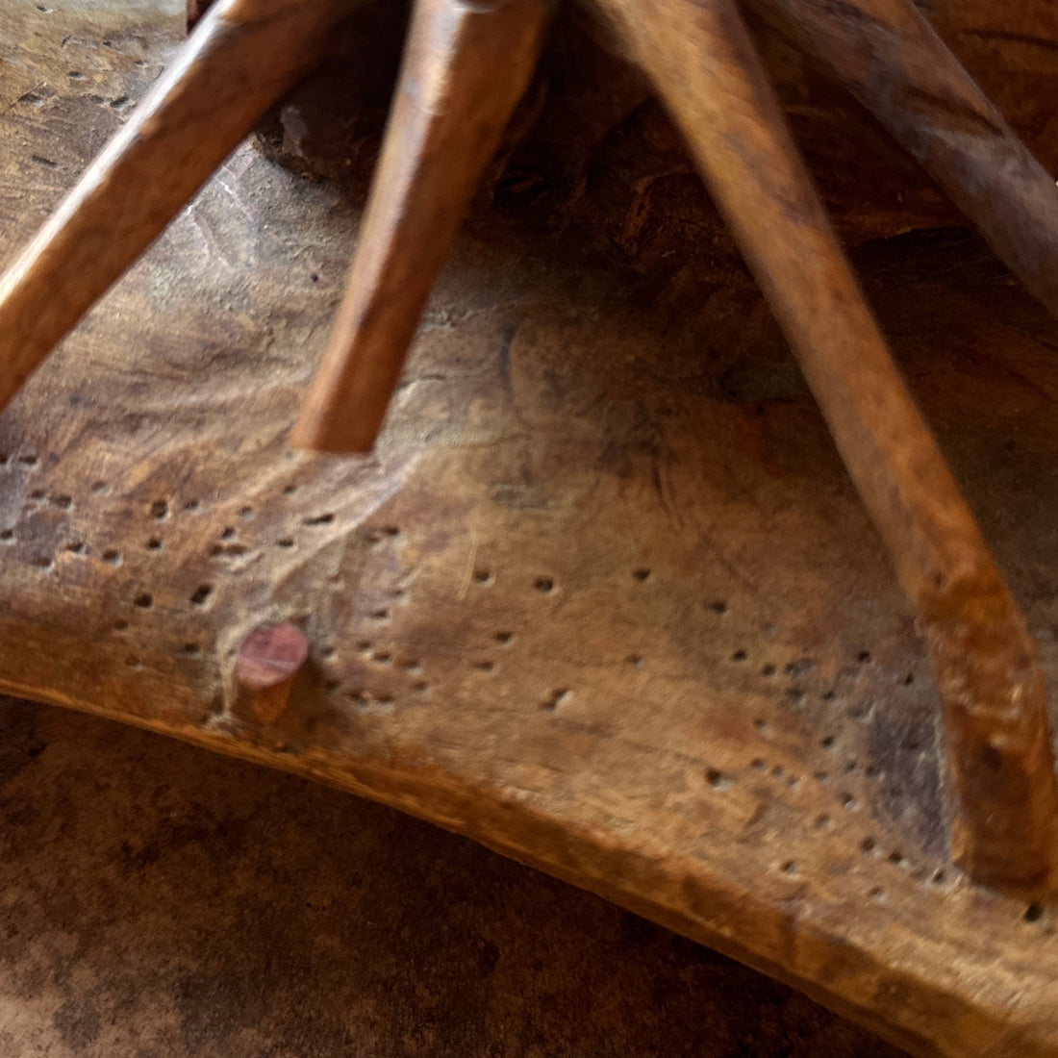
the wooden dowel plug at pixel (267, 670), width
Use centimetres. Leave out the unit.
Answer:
1.0
